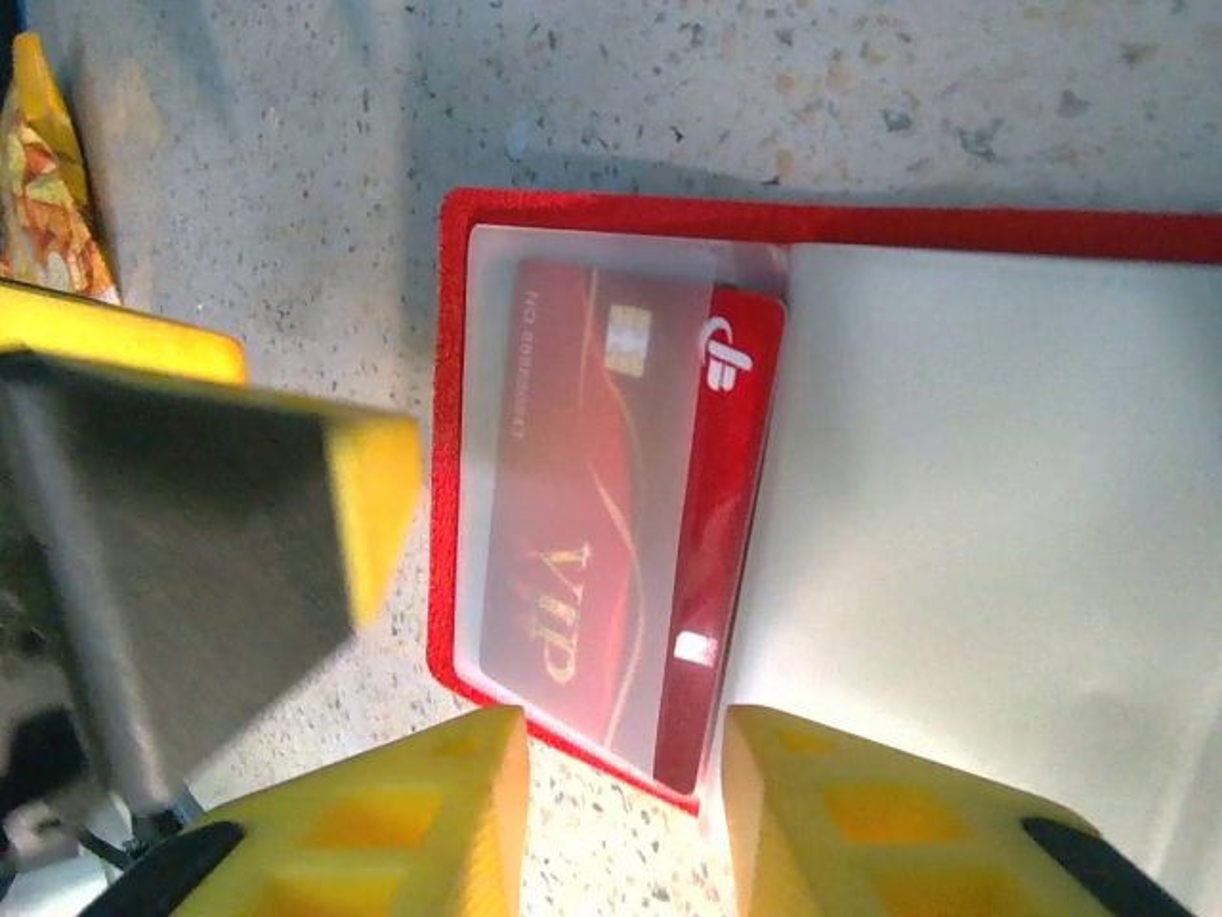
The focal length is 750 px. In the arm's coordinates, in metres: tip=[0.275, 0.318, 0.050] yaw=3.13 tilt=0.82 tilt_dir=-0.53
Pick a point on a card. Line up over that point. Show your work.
Card: pixel (611, 516)
Spot straight below the gripper: (769, 672)
Offset right in the image ≈ -0.030 m
Offset up in the image ≈ 0.022 m
Image right, in the arm's axes = (cos(yaw), sin(yaw)) = (cos(3.13), sin(3.13)) = (-1.000, 0.012)
Image up, in the arm's axes = (-sin(yaw), cos(yaw)) = (-0.012, -1.000)
Move = offset right · image right + offset up · image up = -0.030 · (-1.000, 0.012) + 0.022 · (-0.012, -1.000) = (0.030, -0.022) m
Goal = tip + move = (0.275, 0.318) + (0.030, -0.022) = (0.305, 0.296) m
Length of the move = √(0.030² + (-0.022)²) = 0.037 m
Already lined up (within 0.02 m)? 0.037 ≥ 0.02, so no
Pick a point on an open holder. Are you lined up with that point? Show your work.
Open holder: pixel (955, 230)
Spot straight below the gripper: (769, 672)
Offset right in the image ≈ 0.025 m
Offset up in the image ≈ 0.064 m
Image right, in the arm's axes = (cos(yaw), sin(yaw)) = (cos(3.13), sin(3.13)) = (-1.000, 0.012)
Image up, in the arm's axes = (-sin(yaw), cos(yaw)) = (-0.012, -1.000)
Move = offset right · image right + offset up · image up = 0.025 · (-1.000, 0.012) + 0.064 · (-0.012, -1.000) = (-0.026, -0.064) m
Goal = tip + move = (0.275, 0.318) + (-0.026, -0.064) = (0.249, 0.254) m
Length of the move = √((-0.026)² + (-0.064)²) = 0.069 m
Lined up (within 0.02 m)? 0.069 ≥ 0.02, so no
